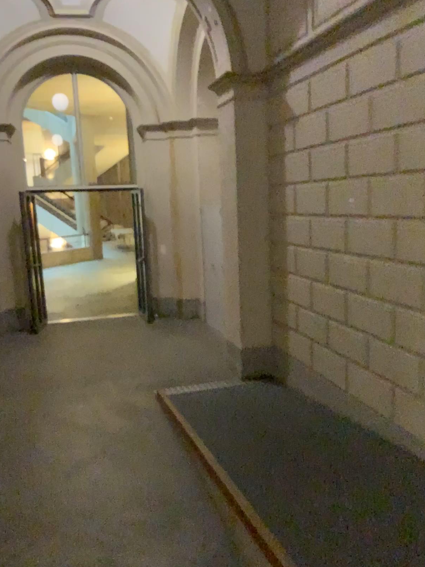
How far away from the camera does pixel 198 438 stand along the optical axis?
4022 millimetres

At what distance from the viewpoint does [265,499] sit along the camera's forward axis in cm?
312

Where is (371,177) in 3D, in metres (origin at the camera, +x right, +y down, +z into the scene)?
(1.09, -0.72, 3.90)

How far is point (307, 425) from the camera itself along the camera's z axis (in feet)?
14.3

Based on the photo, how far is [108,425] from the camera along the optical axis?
4903 millimetres

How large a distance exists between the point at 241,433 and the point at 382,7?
9.99 ft

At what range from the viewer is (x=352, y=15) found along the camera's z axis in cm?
395

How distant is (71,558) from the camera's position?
311 cm

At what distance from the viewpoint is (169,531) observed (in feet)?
10.8

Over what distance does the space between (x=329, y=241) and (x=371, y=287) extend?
0.75 m

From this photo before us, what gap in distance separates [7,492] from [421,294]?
2998 millimetres

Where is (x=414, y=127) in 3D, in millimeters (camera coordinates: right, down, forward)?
(1196, -925, 3388)

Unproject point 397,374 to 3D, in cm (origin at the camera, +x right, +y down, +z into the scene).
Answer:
(123, 61, 376)

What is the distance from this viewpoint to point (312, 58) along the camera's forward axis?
4.59 meters

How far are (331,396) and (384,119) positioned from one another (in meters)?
2.28

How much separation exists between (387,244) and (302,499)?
68.1 inches

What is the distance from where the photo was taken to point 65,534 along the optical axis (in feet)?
10.9
